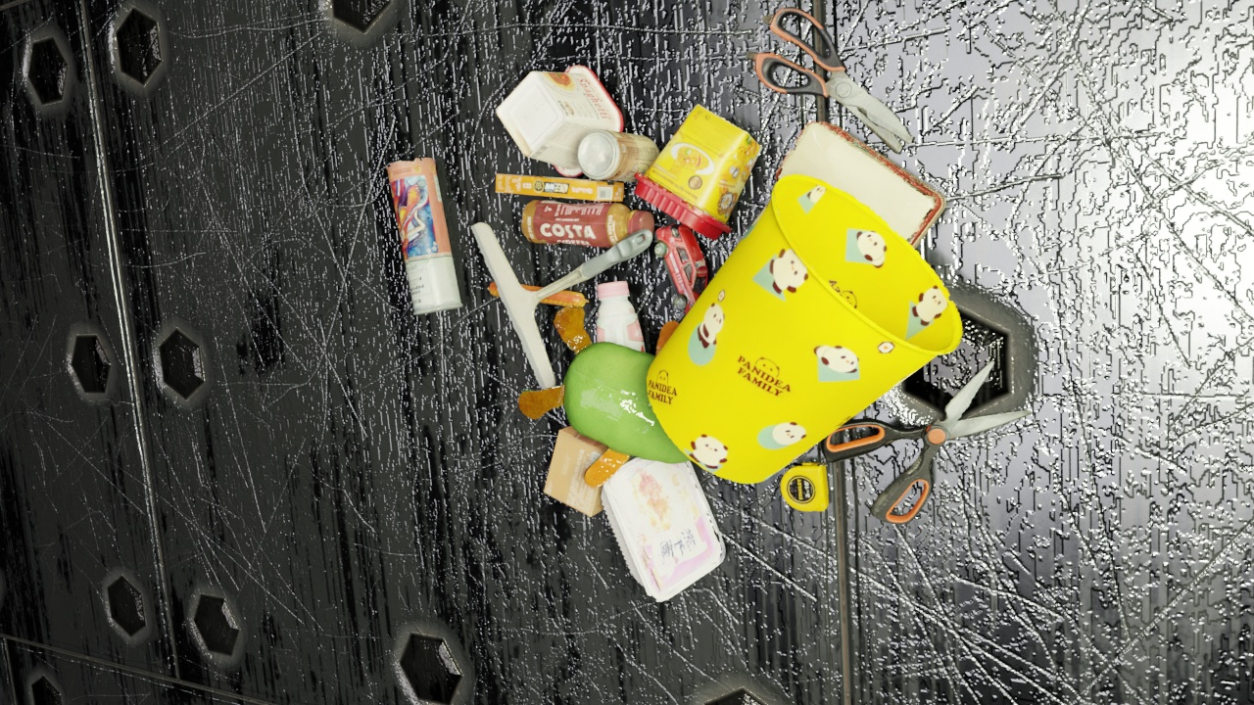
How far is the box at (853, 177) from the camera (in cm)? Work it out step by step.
Endpoints: (793, 145), (937, 217)
Actual size ≈ 17.6 cm
Size in the image = √((937 − 793)² + (217 − 145)²) = 161 px
Focal length ≈ 900 px
Depth = focal length × actual size / size in the image = 900 × 17.6 / 161 = 98.4 cm
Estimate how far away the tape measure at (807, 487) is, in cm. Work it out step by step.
Endpoints: (805, 462), (805, 512)
Actual size ≈ 6.0 cm
Size in the image = 512 − 462 = 50 px
Depth = focal length × actual size / size in the image = 900 × 6.0 / 50 = 108.0 cm
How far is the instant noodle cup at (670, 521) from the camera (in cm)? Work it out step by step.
Endpoints: (635, 458), (688, 587)
Actual size ≈ 17.7 cm
Size in the image = √((688 − 635)² + (587 − 458)²) = 139 px
Depth = focal length × actual size / size in the image = 900 × 17.7 / 139 = 114.6 cm
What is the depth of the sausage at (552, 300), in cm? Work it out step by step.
Endpoints: (486, 288), (588, 301)
Actual size ≈ 14.0 cm
Size in the image = √((588 − 486)² + (301 − 288)²) = 103 px
Depth = focal length × actual size / size in the image = 900 × 14.0 / 103 = 122.3 cm
